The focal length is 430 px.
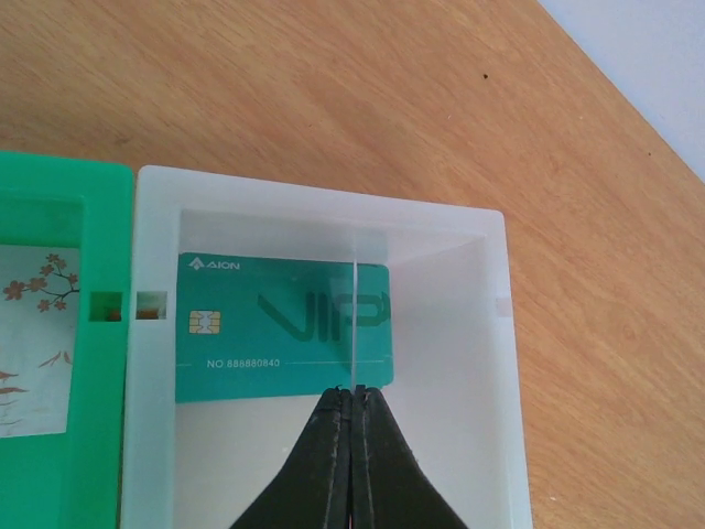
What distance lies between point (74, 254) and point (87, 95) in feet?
0.250

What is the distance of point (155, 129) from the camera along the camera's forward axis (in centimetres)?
18.7

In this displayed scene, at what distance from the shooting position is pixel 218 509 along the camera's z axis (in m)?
0.167

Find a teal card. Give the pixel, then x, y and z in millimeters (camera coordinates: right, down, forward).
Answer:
(264, 325), at (-33, 25, 168)

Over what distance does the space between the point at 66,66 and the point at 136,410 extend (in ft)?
0.506

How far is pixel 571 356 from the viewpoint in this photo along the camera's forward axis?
27.0 centimetres

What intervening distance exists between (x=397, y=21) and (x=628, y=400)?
0.939 feet

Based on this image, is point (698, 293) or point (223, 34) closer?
point (223, 34)

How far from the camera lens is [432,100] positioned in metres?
0.258

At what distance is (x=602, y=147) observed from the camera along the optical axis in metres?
0.322

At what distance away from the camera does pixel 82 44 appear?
0.180m

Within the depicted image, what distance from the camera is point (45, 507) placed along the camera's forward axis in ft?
0.458

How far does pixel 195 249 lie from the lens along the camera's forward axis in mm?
156

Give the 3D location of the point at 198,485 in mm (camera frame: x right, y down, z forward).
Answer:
(-58, 87, 166)

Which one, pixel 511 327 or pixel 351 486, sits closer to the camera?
pixel 351 486

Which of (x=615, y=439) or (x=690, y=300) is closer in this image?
(x=615, y=439)

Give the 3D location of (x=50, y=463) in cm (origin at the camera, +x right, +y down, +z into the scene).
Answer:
(-9.8, 6.7, 14.1)

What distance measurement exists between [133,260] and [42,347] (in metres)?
0.064
